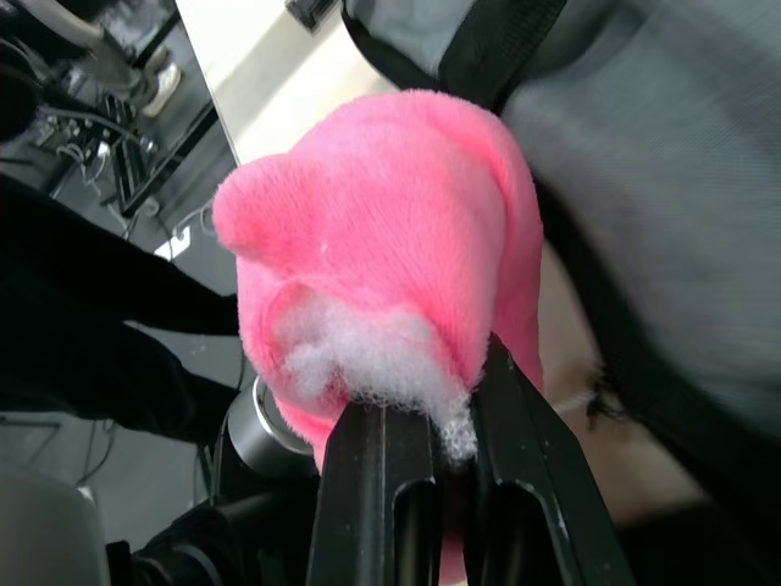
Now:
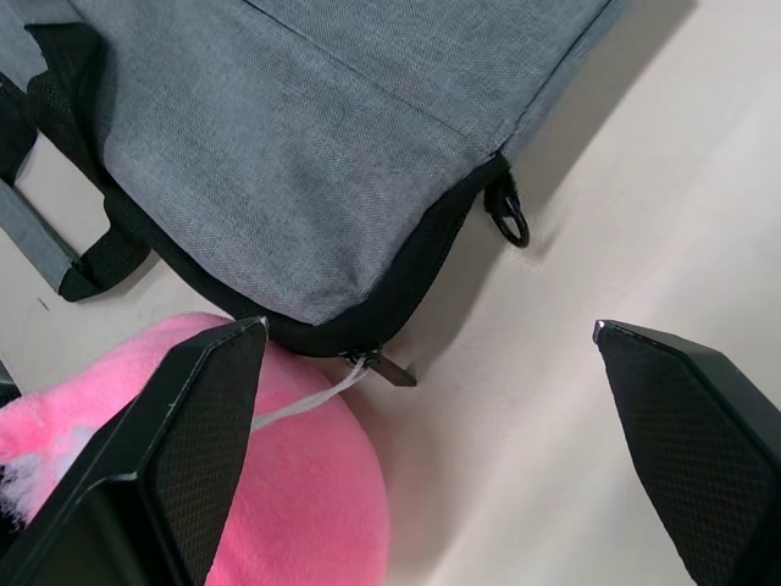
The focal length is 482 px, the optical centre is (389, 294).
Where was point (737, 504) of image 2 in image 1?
on the gripper
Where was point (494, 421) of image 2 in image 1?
out of view
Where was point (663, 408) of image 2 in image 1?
on the gripper
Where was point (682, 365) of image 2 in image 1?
on the gripper
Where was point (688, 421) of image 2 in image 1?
on the gripper
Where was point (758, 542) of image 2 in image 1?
on the gripper
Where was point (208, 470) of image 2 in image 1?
on the gripper
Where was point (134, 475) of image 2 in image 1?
on the gripper
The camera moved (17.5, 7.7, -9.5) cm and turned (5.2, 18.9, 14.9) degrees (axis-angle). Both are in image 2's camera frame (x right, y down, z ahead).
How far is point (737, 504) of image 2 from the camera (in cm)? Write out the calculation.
Match in image 1: it moves with the camera, so can't triangulate
Depth by eye ~ 6.2 cm
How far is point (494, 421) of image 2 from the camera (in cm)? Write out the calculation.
Match in image 1: out of view, so can't triangulate
Depth by eye ~ 16.3 cm
